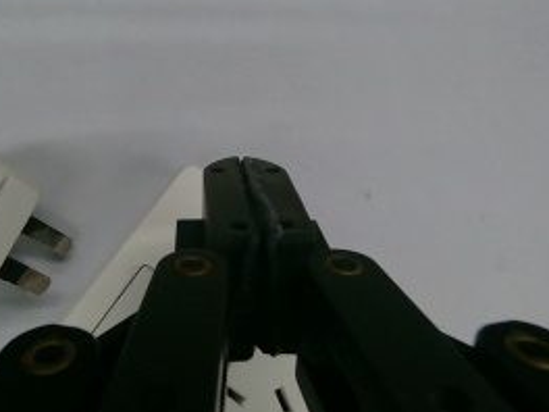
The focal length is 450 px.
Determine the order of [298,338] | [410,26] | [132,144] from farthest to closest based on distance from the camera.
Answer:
1. [410,26]
2. [132,144]
3. [298,338]

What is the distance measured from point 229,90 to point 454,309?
12.4 cm

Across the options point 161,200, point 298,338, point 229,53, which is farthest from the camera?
point 229,53

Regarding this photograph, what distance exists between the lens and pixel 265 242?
3.25 inches

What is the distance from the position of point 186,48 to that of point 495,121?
0.466ft

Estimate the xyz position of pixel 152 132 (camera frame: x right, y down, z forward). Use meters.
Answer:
(-0.045, -0.027, 0.161)

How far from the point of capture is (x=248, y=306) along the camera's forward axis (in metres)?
0.083

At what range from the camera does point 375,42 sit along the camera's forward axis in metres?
0.202

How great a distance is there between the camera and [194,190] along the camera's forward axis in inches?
5.41

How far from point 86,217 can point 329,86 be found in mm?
110

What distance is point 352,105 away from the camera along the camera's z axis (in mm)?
192

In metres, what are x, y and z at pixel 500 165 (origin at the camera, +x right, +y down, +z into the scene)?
(0.098, -0.018, 0.213)

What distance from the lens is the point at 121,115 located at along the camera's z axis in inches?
6.20

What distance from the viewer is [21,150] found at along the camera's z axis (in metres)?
0.143

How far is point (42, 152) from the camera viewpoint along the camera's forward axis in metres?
0.146

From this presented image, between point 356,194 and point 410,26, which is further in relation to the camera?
point 410,26

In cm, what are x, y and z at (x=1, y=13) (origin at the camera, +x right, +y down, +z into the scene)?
(-9.8, -7.0, 14.8)

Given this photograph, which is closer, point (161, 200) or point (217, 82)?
point (161, 200)

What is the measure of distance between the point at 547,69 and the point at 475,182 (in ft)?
0.252

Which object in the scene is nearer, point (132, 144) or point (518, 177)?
point (132, 144)

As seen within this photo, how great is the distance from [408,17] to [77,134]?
0.155 meters

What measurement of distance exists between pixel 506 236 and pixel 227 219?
0.163m

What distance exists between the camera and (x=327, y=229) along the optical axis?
0.178 metres
